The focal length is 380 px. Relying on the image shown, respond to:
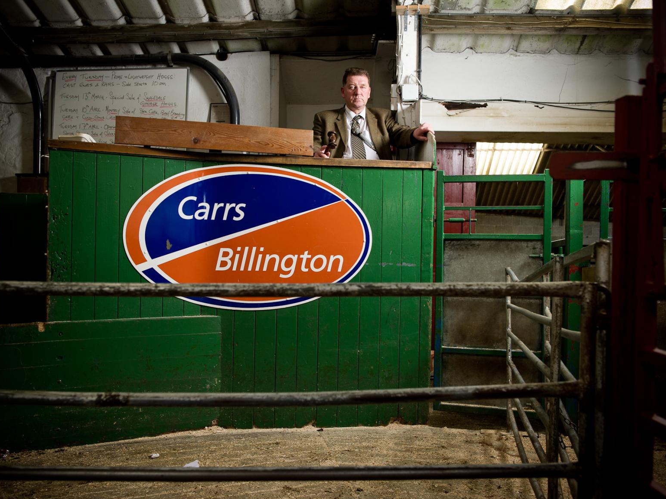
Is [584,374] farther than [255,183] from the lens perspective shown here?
No

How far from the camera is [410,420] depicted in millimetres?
2802

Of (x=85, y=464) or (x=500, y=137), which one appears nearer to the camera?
(x=85, y=464)

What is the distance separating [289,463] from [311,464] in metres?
0.15

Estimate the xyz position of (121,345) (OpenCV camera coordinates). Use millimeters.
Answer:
(-1360, 620, 2479)

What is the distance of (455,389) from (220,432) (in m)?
2.13

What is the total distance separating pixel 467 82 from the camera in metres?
4.01

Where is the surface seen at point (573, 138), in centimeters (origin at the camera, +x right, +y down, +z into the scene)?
(259, -119, 412)

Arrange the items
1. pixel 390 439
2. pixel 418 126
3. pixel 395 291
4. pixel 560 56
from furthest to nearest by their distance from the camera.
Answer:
pixel 560 56 > pixel 418 126 > pixel 390 439 > pixel 395 291

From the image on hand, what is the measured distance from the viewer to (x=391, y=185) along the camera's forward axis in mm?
2815

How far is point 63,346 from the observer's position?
7.87 ft

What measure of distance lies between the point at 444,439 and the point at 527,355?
3.24ft

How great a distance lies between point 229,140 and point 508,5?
3.11m

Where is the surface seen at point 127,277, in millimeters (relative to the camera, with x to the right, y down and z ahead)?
(-1348, 186, 2531)

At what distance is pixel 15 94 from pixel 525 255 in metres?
5.83

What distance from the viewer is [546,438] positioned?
4.91 feet

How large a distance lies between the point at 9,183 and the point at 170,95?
6.97ft

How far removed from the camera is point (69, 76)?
4.40 m

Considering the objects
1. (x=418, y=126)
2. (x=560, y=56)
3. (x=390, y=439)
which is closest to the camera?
(x=390, y=439)

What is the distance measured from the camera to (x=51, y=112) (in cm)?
443

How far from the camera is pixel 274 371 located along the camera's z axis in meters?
2.75

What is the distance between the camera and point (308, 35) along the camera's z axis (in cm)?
412

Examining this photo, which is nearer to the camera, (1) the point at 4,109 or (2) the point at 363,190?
(2) the point at 363,190
